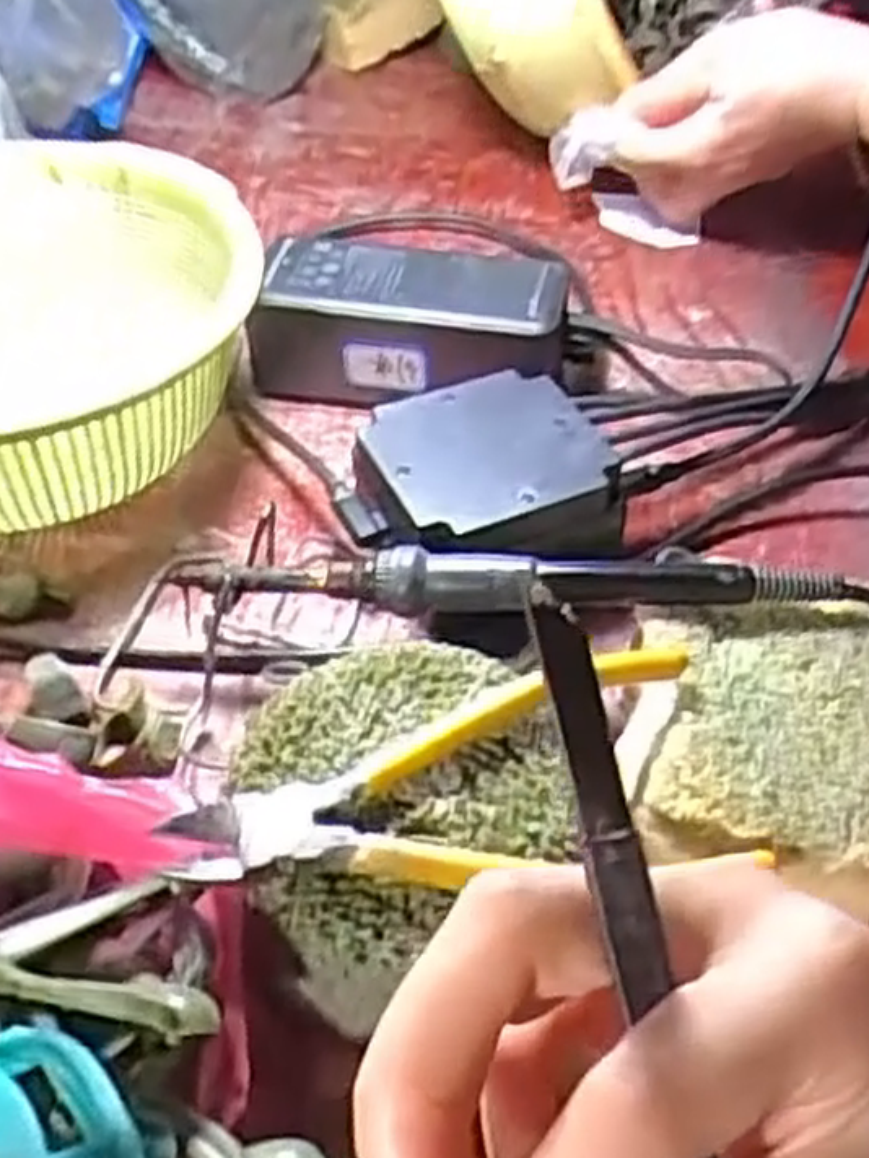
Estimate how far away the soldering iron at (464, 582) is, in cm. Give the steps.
Edges: (165, 578), (845, 582)
Actual size parallel to the image plane ≈ 21.5 cm
Apparent size = √((845 − 165)² + (582 − 578)²) = 680 px
Focal length ≈ 1230 px
Distance from the camera = focal length × actual size ÷ apparent size = 1230 × 21.5 ÷ 680 = 38.9 cm
